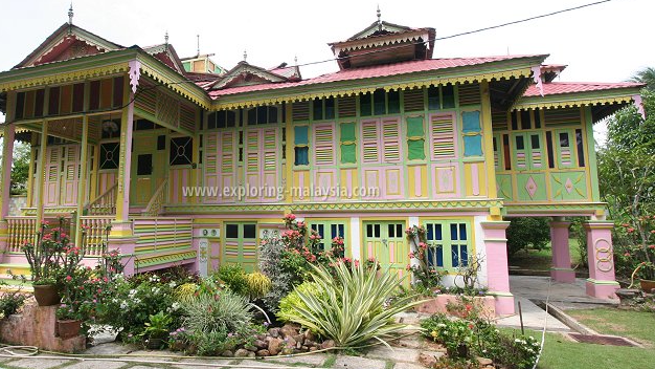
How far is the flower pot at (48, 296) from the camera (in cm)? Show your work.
Edges: (33, 295), (59, 295)
Physical size ≈ 35.2 cm
Size in the image = 59 − 33 = 26 px
Focal length ≈ 370 px
Distance = focal length × physical size ÷ size in the image = 370 × 35.2 ÷ 26 = 500.9 cm
